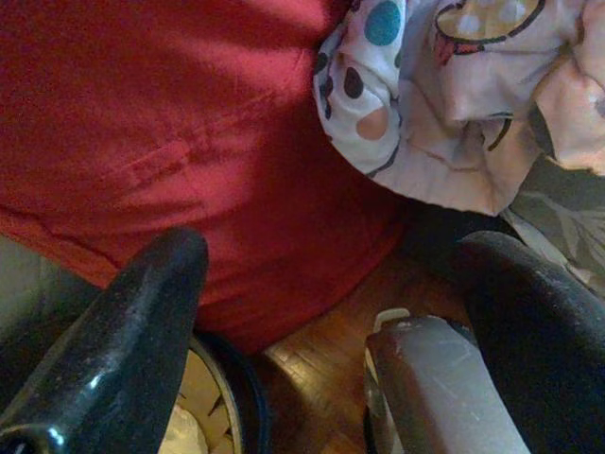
The point at x=164, y=47 is more remote from the camera than the point at x=4, y=60 by 3.4 cm.
The segment joining the point at x=121, y=158 and the point at x=164, y=47 has a length of 6.4 cm.
The point at x=121, y=158 is at a depth of 19.2 cm.
The point at x=524, y=23 and the point at x=326, y=377 are 52.0 cm apart.
For the point at x=57, y=96 versus the point at x=308, y=191, closer to the camera is the point at x=57, y=96.
Seen from the camera, the point at x=326, y=377 lies at a depth of 59.4 cm.
The point at x=524, y=23 sits 23.6 cm from the camera.
From the point at x=308, y=191 to the point at x=57, y=96 it is 24.9 cm.
